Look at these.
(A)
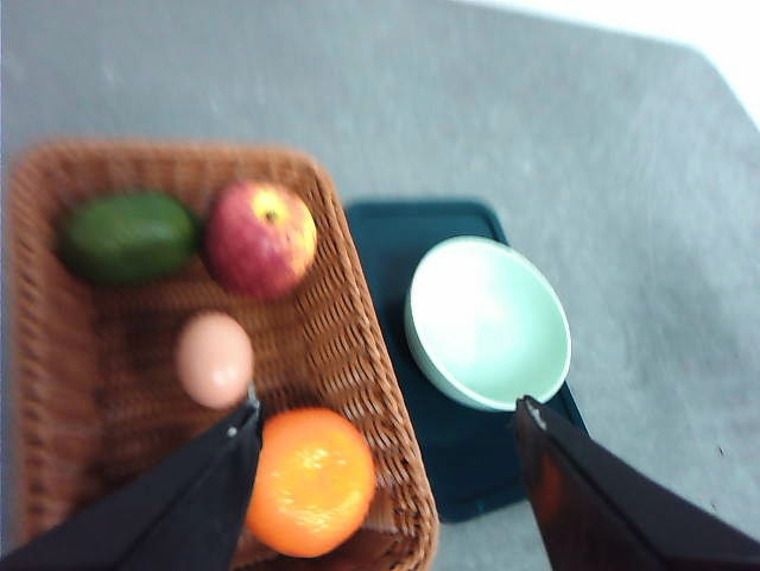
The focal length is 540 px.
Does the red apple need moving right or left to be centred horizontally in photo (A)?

Right

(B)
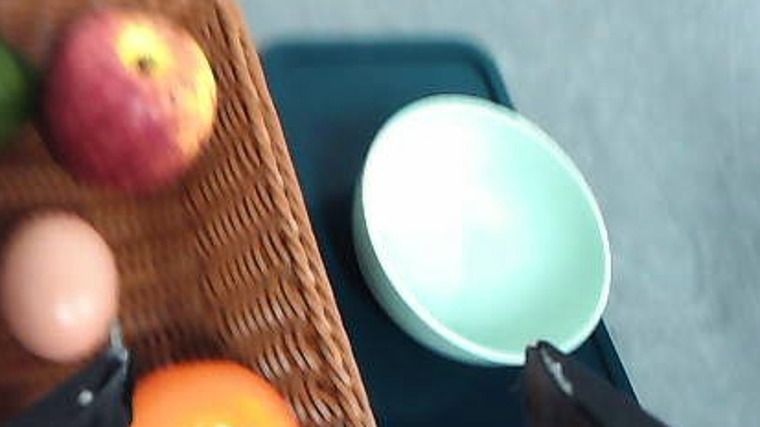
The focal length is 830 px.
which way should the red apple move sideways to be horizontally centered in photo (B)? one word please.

Right

